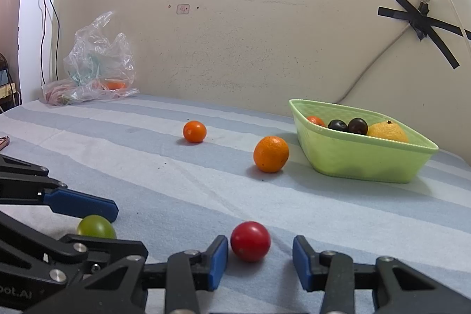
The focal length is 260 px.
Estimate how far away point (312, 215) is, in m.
0.208
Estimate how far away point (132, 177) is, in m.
0.229
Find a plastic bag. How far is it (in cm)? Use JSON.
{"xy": [99, 66], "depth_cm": 52.2}
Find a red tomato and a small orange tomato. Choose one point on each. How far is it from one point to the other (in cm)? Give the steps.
Red tomato: at (250, 242), depth ≈ 14.6 cm
Small orange tomato: at (194, 129), depth ≈ 30.5 cm
Gap across the image ≈ 12.0 cm
Depth gap = 30.5 - 14.6 = 15.9 cm
Straight-line distance = √(gap across the image² + depth gap²) = √(12.0² + 15.9²) = 19.9 cm
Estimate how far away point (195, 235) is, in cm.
17.4
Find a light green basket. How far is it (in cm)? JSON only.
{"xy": [336, 153], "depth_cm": 24.9}
